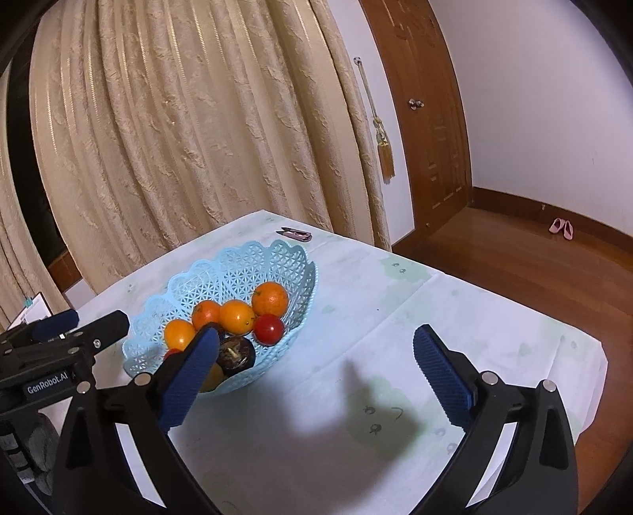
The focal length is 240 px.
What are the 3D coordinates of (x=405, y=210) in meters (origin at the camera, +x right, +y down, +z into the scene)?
(0.564, -0.303, 1.403)

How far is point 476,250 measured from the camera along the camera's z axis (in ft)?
4.60

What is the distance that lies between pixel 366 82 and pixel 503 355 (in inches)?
50.02

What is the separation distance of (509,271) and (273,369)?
5.139ft

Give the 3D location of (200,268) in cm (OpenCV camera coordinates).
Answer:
(-14.8, 1.2, 29.4)

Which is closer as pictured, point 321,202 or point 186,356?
point 186,356

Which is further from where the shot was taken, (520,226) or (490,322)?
(520,226)

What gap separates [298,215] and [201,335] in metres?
0.84

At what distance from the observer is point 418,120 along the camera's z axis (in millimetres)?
1257

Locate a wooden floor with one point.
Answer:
(534, 269)

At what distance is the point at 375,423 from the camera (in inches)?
5.07

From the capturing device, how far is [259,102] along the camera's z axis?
2.235 ft

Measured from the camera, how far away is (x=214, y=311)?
0.768 ft

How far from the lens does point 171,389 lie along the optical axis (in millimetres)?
61

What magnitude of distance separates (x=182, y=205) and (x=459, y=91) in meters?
2.27

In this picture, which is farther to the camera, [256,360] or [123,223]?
[123,223]

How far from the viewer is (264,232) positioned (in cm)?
47.1

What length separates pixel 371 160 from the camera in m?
0.91
